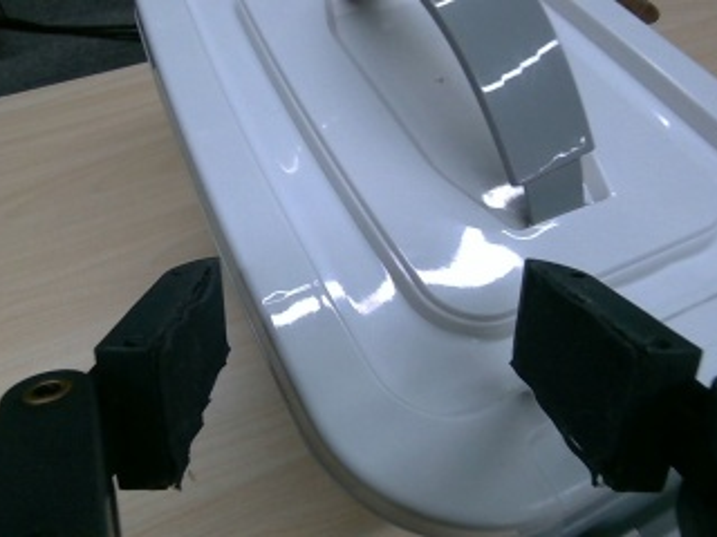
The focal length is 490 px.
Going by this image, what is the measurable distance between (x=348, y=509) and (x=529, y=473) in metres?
0.138

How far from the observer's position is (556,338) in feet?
0.287

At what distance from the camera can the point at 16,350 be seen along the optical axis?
23.6cm

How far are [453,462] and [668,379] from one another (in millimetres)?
43

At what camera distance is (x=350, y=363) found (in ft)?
0.357

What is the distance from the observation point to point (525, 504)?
0.305 ft

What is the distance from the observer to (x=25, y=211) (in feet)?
0.921

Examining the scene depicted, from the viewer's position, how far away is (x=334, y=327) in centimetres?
11.6

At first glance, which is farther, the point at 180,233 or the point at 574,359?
the point at 180,233

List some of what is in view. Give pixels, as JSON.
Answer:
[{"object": "white lid", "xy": [485, 258]}, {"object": "grey carry handle", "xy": [518, 83]}]

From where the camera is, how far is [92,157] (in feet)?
1.004

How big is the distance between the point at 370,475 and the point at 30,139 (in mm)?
335

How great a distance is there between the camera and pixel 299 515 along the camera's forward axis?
20.9 cm

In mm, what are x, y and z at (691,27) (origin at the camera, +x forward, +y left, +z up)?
(427, -282, 205)

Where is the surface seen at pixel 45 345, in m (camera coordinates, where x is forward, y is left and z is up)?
(0.238, 0.160, -0.040)

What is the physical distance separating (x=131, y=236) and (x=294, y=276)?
0.632ft

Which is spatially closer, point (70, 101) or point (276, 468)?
point (276, 468)

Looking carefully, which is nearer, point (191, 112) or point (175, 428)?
point (175, 428)
